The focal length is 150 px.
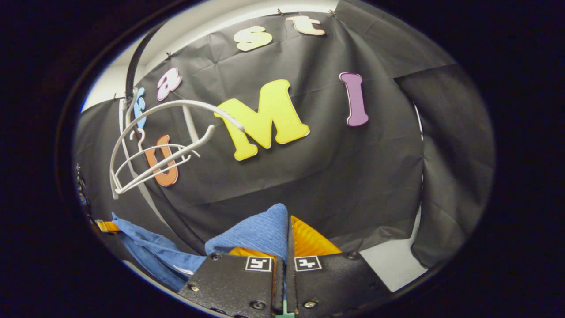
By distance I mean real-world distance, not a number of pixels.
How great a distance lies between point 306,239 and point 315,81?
2.055ft

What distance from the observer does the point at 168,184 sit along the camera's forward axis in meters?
0.591

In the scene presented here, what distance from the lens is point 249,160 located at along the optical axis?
0.601 metres

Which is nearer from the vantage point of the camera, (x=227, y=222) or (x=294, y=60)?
(x=294, y=60)

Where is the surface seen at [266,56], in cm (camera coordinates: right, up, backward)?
(-8.0, 55.4, -47.1)

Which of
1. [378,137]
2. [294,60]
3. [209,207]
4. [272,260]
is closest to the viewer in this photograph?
[272,260]

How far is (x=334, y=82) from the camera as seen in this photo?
498 mm

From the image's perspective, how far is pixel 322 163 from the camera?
1.977ft

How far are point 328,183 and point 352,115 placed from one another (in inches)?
14.50

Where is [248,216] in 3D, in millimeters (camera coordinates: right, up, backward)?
(-184, -316, -673)

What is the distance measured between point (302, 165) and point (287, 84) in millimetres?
400

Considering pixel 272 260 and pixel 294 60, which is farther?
pixel 294 60

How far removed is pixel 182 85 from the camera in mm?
486

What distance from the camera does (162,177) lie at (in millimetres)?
570

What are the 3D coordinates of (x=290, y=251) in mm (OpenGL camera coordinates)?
(4, -66, -75)

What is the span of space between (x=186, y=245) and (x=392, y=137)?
1.373 metres

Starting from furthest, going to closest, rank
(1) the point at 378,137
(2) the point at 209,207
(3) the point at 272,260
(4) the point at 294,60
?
(2) the point at 209,207 > (1) the point at 378,137 > (4) the point at 294,60 > (3) the point at 272,260

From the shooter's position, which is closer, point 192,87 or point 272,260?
point 272,260

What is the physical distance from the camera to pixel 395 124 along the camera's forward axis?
1.711 feet

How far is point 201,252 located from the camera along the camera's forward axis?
0.634 m

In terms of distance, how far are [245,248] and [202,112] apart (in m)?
0.670

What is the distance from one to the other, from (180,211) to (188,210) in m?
0.070

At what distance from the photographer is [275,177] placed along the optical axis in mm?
621
